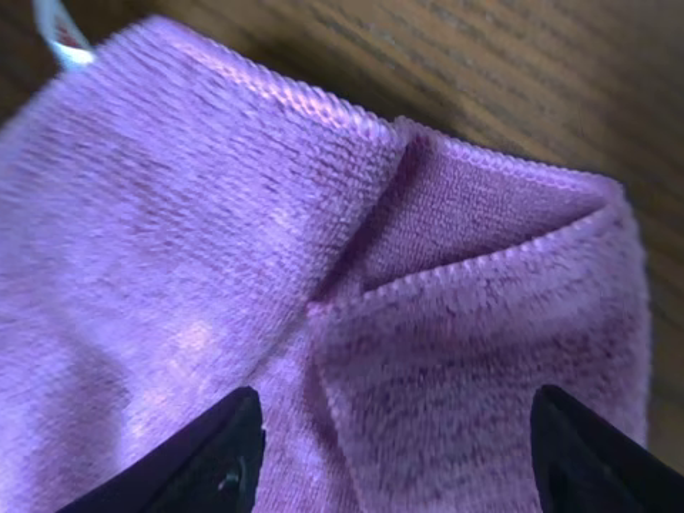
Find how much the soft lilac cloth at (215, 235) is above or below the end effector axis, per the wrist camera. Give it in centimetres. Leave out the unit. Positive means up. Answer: 3.3
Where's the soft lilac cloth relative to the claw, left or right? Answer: left
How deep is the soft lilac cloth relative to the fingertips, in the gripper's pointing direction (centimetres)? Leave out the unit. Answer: 2.0
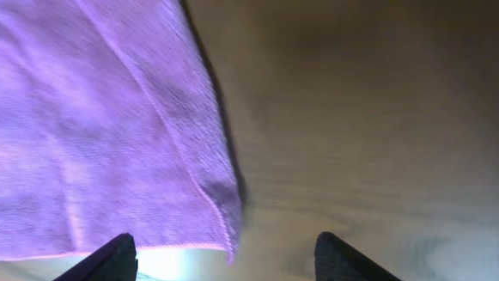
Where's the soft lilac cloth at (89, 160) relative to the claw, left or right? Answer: left
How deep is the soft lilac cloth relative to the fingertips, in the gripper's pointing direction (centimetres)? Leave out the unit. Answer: 10.8
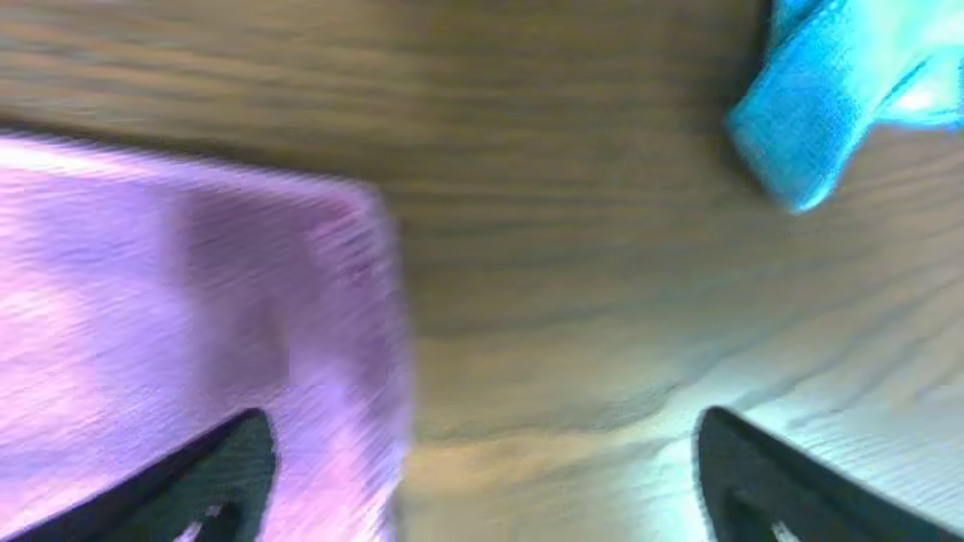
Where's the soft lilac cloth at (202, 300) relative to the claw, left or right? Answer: left
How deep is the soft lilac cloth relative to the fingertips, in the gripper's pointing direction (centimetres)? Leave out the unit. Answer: 2.8
